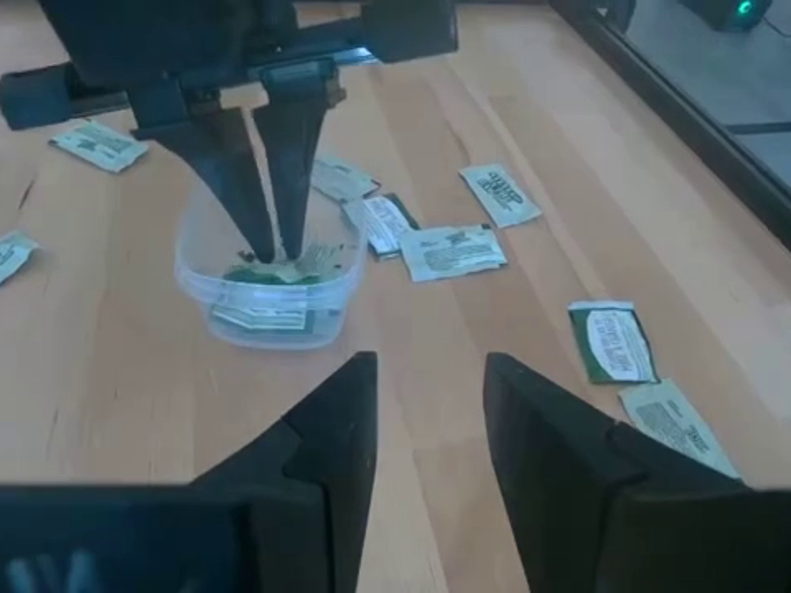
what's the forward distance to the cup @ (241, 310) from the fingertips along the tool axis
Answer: around 12.8 centimeters
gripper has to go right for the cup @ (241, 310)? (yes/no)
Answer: no
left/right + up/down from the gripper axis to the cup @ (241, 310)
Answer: left by 7.6 centimeters and down by 3.6 centimeters
